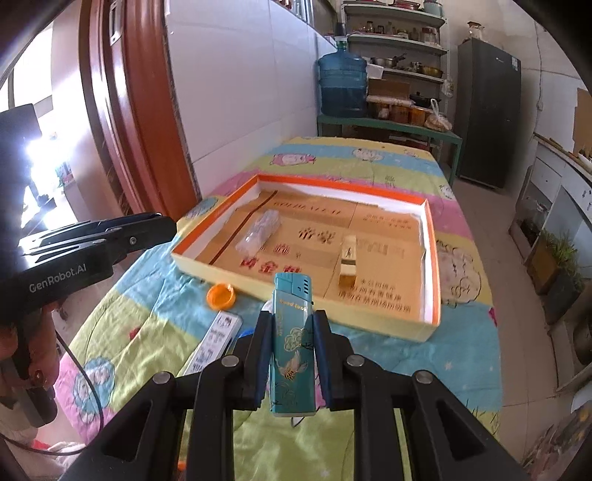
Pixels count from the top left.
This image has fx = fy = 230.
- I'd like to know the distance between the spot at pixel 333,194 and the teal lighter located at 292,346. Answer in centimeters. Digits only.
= 30.8
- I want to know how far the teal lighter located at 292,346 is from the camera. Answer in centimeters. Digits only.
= 10.8
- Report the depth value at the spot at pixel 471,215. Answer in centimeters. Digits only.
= 122.7
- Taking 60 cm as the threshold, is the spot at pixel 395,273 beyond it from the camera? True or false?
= False.
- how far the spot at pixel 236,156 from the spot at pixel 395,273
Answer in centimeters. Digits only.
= 45.8
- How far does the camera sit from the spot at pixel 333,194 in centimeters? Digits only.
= 36.7
